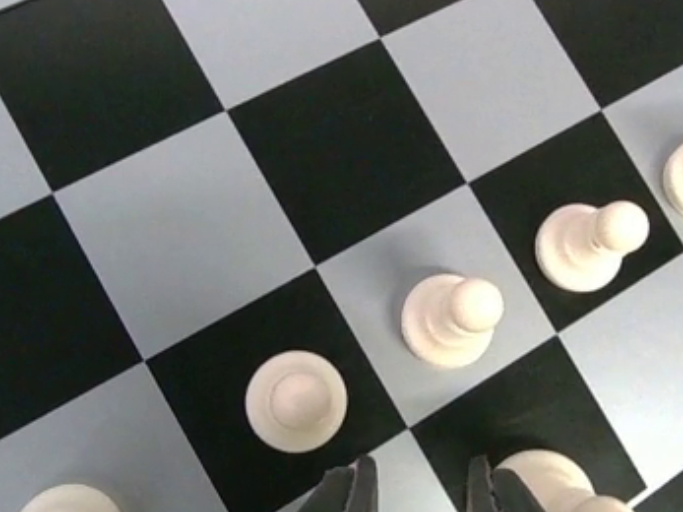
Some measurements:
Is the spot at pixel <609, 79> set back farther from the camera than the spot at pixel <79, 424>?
yep
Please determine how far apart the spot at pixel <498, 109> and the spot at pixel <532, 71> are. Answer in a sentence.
In the real scene, the spot at pixel <498, 109> and the spot at pixel <532, 71> are separated by 1.1 centimetres, point to point.
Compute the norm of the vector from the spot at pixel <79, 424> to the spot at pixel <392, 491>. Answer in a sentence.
The distance separating the spot at pixel <79, 424> and the spot at pixel <392, 491> is roughly 5.0 centimetres.
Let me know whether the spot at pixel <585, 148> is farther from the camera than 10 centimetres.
yep
